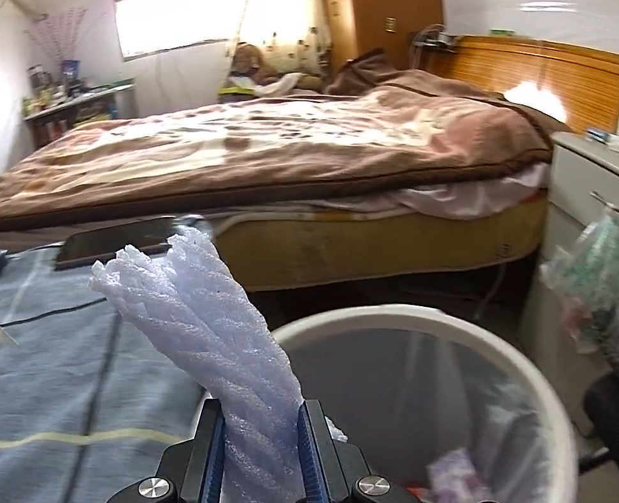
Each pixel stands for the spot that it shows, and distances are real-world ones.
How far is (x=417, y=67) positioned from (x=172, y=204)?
1716mm

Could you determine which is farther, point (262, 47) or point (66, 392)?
point (262, 47)

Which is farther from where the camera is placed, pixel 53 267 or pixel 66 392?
pixel 53 267

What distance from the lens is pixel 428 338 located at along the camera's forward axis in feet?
0.986

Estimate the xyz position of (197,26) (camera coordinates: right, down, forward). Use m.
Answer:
(-0.728, -1.669, 2.436)

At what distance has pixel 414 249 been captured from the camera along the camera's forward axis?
0.839 meters

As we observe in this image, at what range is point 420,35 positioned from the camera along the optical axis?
181.8cm

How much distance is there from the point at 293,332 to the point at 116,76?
2.946 metres

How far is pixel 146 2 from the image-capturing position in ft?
7.452

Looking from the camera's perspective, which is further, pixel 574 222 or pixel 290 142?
pixel 290 142

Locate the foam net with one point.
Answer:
(215, 365)

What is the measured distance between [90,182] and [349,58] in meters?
1.752

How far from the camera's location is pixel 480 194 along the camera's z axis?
0.817m

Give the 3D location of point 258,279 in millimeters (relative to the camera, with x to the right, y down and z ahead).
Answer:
(-109, 60, 829)

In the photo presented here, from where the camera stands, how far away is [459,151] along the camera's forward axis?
0.922 m

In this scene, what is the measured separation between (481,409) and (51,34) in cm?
331.3

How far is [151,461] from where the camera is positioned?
0.636 ft

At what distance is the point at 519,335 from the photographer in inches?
37.91
